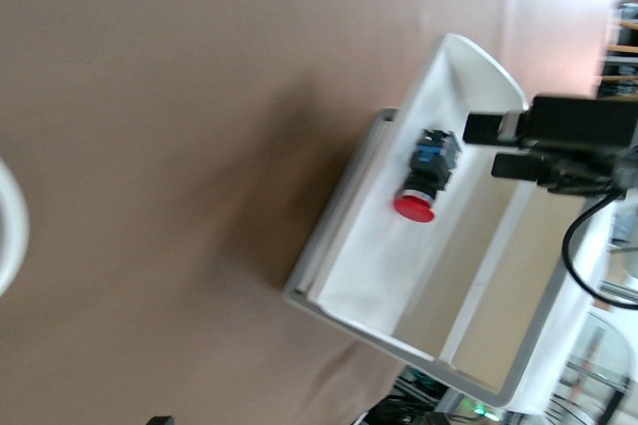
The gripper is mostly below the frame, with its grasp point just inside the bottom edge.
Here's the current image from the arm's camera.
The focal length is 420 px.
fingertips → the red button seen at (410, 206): 0.295m
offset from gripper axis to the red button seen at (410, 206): right: 0.091m, up: 0.098m
